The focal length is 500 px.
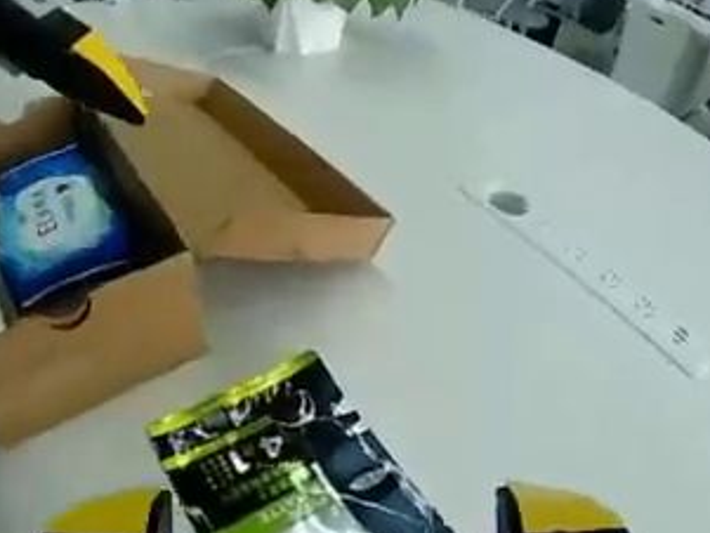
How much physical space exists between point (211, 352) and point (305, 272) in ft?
0.332

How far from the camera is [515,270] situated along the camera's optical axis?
410 mm

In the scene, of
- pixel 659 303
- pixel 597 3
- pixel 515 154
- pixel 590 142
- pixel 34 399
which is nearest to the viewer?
pixel 34 399

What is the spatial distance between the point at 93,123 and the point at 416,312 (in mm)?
322

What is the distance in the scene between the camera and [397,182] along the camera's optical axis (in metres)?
0.486

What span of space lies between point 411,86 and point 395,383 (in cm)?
49.3

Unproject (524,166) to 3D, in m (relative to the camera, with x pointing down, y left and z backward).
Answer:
(-0.116, -0.196, -0.543)

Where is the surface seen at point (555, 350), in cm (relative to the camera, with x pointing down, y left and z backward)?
(6.2, -15.1, -35.0)

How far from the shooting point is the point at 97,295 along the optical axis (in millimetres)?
233

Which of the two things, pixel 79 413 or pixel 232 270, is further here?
pixel 232 270

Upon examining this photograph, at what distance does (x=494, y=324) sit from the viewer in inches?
14.34

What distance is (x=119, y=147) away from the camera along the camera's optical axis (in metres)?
0.336

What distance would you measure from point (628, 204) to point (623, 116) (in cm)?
30.2

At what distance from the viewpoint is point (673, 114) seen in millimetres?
2526

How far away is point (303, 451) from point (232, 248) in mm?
124

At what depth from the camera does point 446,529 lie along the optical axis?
246mm

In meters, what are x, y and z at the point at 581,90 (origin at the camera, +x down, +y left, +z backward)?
(-0.311, -0.402, -0.777)

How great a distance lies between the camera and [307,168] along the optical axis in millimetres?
422

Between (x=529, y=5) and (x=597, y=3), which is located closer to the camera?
(x=529, y=5)

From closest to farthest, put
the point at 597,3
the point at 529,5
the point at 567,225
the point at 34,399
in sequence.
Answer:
1. the point at 34,399
2. the point at 567,225
3. the point at 529,5
4. the point at 597,3

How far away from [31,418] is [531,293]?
0.378 m

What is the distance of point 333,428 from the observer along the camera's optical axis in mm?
288

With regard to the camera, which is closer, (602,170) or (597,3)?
(602,170)
